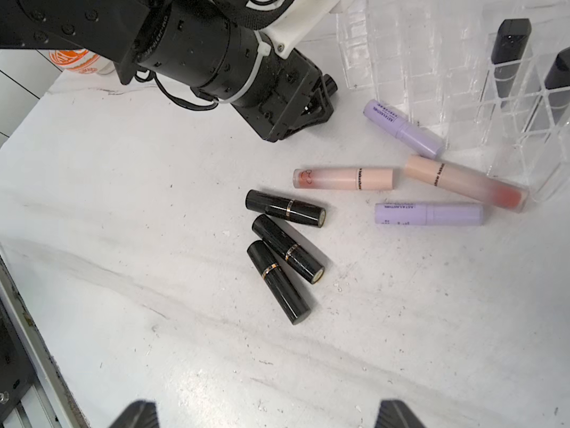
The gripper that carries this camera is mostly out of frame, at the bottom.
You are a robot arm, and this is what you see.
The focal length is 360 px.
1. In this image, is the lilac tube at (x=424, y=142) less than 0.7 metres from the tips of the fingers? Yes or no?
Yes
